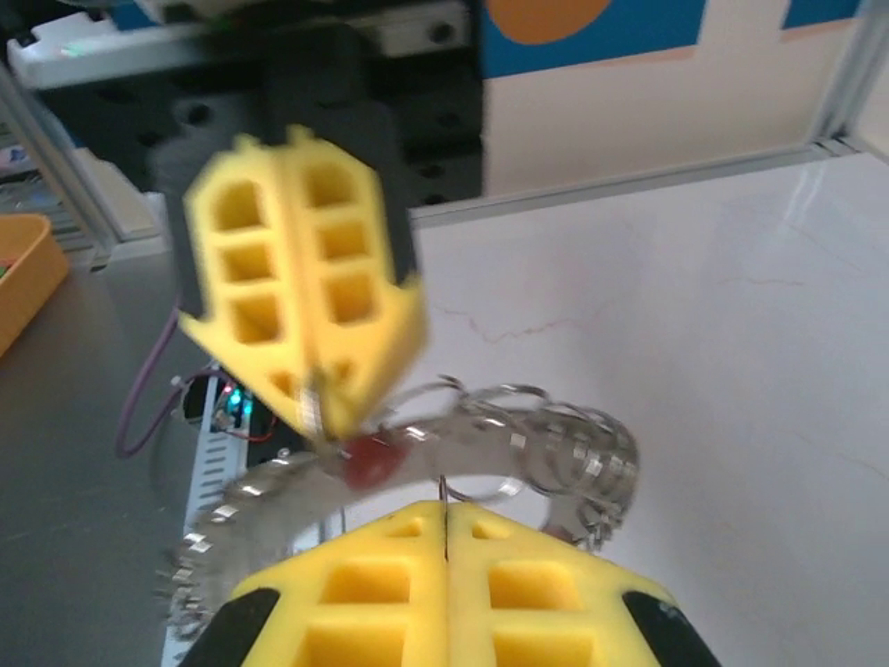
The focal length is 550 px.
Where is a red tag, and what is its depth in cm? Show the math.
Pixel: (375, 459)
Endpoints: (346, 462), (402, 462)
Apparent size = 402 − 346 = 56 px
Real size ≈ 1.2 cm
Depth = focal length × real size ÷ apparent size = 550 × 1.2 ÷ 56 = 11.8 cm
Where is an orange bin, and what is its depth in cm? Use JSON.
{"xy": [35, 260], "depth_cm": 61.3}
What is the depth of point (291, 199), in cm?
11.3
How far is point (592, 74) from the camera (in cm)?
67.9
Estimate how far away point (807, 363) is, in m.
0.487
